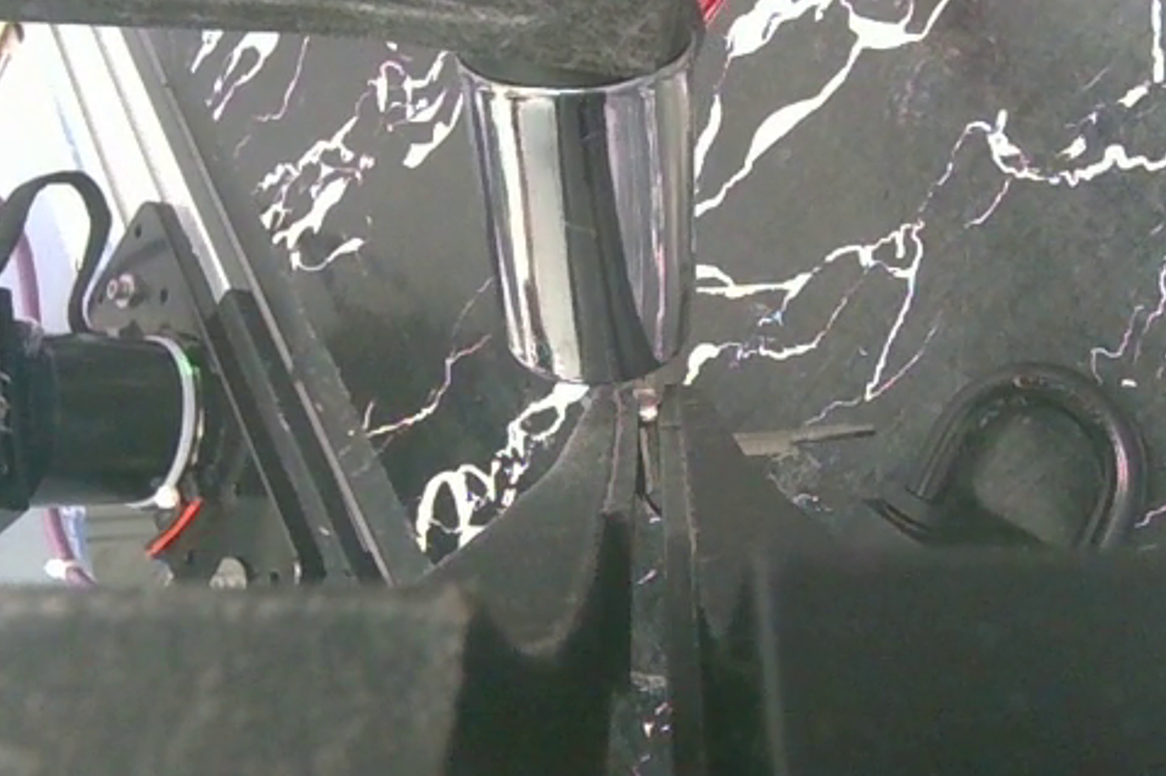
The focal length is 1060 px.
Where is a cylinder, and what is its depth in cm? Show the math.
Pixel: (585, 147)
Edge pixels: (490, 231), (689, 210)
Apparent size = √((689 − 490)² + (231 − 210)²) = 200 px
Real size ≈ 2.4 cm
Depth = focal length × real size / apparent size = 1060 × 2.4 / 200 = 12.7 cm
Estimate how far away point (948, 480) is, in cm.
21.4
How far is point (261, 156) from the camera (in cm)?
40.9
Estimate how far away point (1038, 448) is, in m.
0.212
